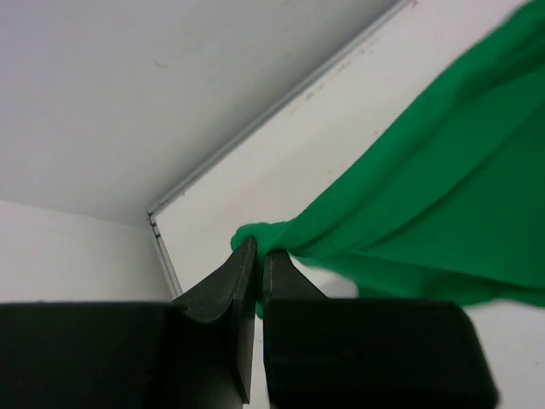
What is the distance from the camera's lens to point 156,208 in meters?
0.753

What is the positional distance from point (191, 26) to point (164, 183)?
0.348 metres

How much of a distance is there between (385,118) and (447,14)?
0.194 metres

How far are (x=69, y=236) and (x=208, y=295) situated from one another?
2.238ft

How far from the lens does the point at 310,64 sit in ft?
2.100

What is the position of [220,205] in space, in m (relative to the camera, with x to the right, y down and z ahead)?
(-0.108, -0.007, 0.661)

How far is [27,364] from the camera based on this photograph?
1.21 inches

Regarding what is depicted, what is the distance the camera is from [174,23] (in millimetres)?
475

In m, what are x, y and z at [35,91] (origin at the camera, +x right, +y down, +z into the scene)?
(-0.341, -0.167, 0.468)

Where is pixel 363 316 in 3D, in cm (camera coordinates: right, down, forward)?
(0.9, 1.1, 3.3)

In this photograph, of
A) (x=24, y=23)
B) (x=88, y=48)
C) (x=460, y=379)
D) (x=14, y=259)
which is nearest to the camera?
(x=460, y=379)

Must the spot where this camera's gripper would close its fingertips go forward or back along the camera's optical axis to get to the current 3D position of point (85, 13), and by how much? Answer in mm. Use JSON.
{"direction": "forward", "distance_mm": 269}

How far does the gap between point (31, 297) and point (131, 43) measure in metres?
0.422

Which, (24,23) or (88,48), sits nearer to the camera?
(24,23)

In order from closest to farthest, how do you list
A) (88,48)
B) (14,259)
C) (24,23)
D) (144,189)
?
(24,23)
(88,48)
(14,259)
(144,189)

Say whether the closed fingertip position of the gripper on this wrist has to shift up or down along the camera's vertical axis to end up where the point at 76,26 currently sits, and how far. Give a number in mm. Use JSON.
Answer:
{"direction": "up", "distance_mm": 253}

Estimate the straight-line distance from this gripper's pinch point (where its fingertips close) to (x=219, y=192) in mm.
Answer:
534

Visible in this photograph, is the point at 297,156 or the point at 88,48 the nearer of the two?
the point at 88,48

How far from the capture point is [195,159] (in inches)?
28.25

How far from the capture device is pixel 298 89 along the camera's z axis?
2.114 ft

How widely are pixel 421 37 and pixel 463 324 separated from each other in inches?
24.98

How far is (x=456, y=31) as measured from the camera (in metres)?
0.522

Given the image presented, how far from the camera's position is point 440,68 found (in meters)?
0.521

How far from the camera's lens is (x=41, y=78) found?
0.458m

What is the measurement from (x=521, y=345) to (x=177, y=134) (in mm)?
627

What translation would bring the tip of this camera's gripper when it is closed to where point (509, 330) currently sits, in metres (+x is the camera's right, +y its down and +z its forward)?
(0.300, 0.135, 0.262)
